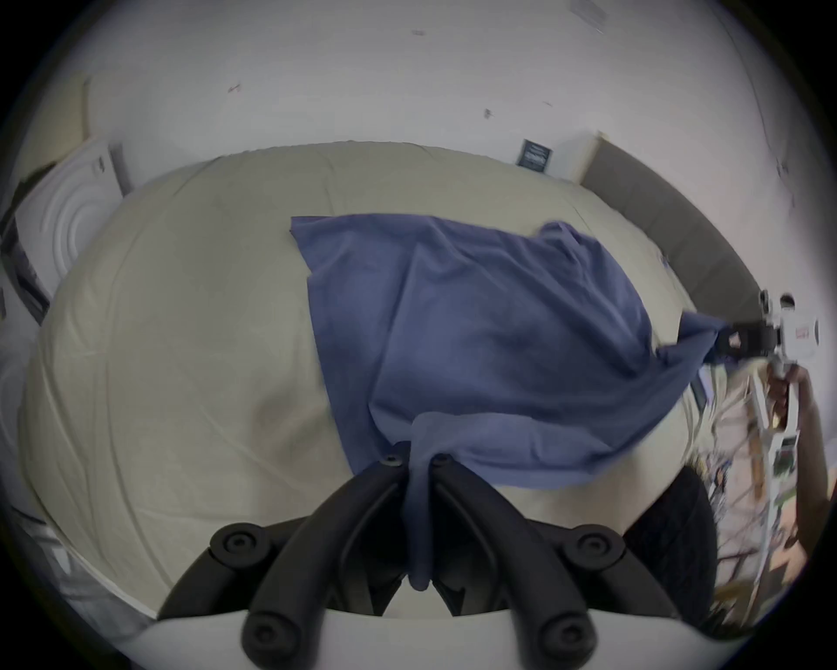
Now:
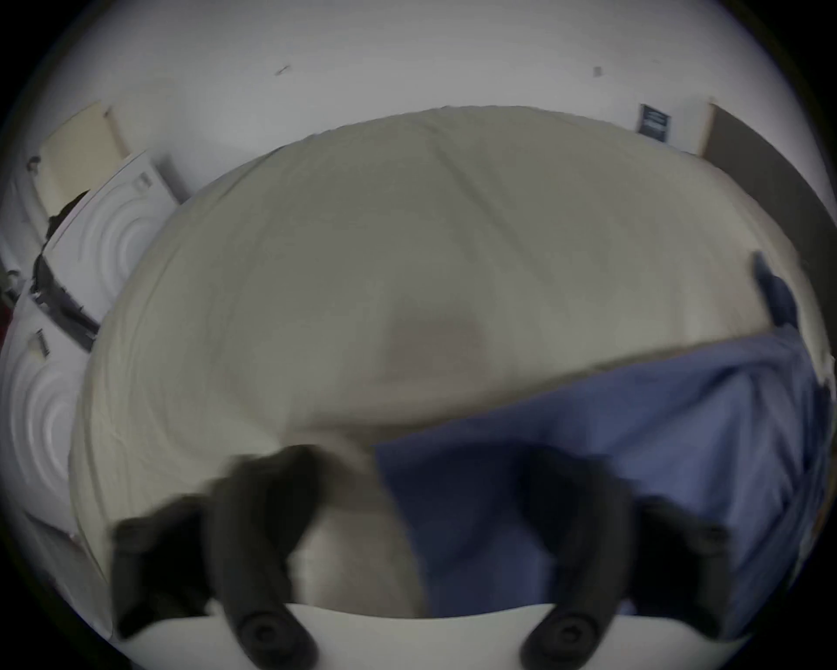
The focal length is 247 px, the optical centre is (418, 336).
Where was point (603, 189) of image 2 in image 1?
[425, 211]
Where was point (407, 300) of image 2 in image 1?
[302, 257]
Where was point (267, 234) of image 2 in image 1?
[225, 224]
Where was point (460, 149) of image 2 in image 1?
[348, 185]
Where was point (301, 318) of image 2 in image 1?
[252, 264]
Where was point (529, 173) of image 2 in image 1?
[381, 203]
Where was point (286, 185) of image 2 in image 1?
[234, 193]
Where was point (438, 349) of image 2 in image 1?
[312, 273]
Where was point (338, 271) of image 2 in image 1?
[271, 245]
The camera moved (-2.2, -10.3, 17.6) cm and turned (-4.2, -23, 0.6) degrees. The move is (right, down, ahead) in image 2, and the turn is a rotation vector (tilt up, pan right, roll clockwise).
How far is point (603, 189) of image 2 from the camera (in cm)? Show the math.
Match in image 1: (425, 211)
Lens distortion: too large to triangulate
Estimated depth ≈ 17.3 cm
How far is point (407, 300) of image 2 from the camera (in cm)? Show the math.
Match in image 1: (302, 257)
Lens distortion: too large to triangulate
Estimated depth ≈ 13.8 cm
